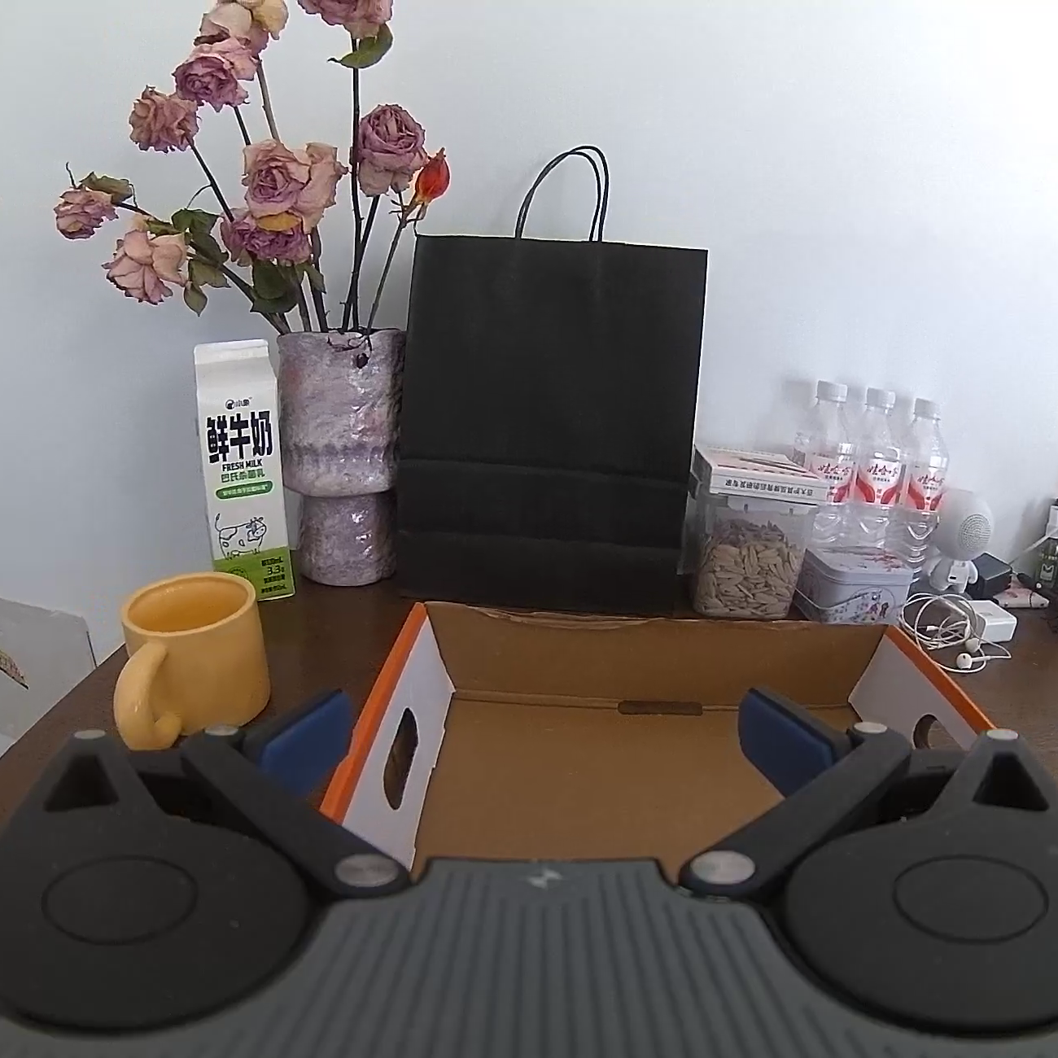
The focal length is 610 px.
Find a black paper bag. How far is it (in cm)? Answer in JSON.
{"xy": [552, 361], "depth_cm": 49.1}
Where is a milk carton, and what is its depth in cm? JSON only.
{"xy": [235, 376], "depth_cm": 45.0}
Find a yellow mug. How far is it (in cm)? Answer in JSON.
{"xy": [194, 670], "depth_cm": 31.1}
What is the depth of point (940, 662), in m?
0.467
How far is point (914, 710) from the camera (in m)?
0.325
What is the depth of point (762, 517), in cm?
50.8
